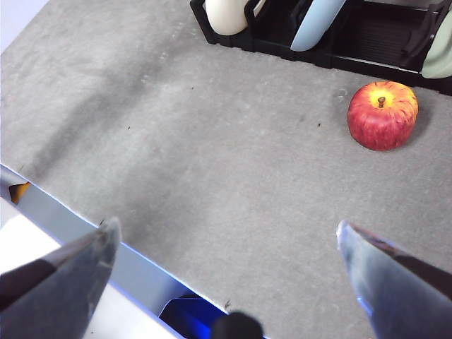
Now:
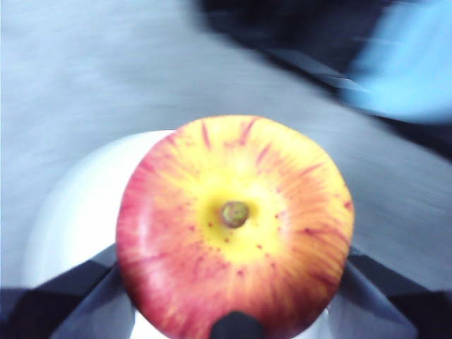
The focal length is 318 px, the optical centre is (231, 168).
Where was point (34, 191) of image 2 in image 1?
[127, 147]
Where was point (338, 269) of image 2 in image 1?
moved
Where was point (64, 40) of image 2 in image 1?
[128, 70]
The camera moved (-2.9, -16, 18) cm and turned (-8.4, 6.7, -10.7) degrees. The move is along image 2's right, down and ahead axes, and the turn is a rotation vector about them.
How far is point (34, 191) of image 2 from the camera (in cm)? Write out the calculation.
Match in image 1: (127, 147)
Lens distortion: small
Corrected for the turn = (127, 147) rotated by (8.4, -6.7, 10.7) degrees = (92, 73)
Shift in y = 73 − 191 = -118 px
Pixels from centre = 73 − 168 = -95 px
Depth = (focal length × move down − pixels from centre × move ahead) ÷ shift = (318 × (-16) − (-95) × 18) ÷ (-118) = (-5088 − (-1710)) ÷ (-118) = -3378 ÷ (-118) = 28.6 cm
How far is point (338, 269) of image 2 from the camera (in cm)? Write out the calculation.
Match in image 1: it moved, so can't triangulate
Depth by eye ≈ 9.6 cm
